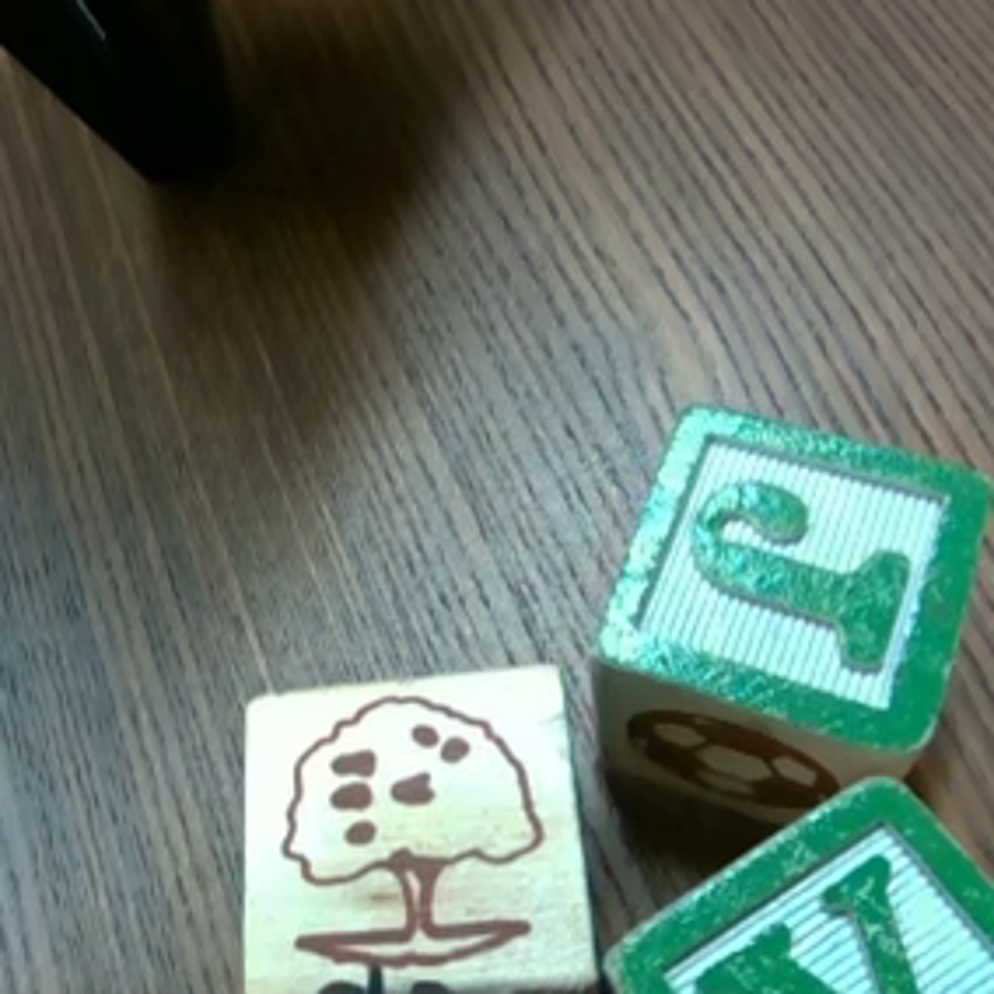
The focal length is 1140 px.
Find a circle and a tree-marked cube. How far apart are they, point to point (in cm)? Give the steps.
Circle: at (715, 750), depth: about 11.1 cm
Tree-marked cube: at (407, 845), depth: about 9.9 cm
Gap across the image: about 3.1 cm
Depth gap = 11.1 - 9.9 = 1.2 cm
Straight-line distance = sqrt(gap across the image^2 + depth gap^2) = sqrt(3.1^2 + 1.2^2) = 3.3 cm
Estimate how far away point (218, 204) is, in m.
0.179
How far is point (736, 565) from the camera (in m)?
0.105
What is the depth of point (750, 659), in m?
0.102
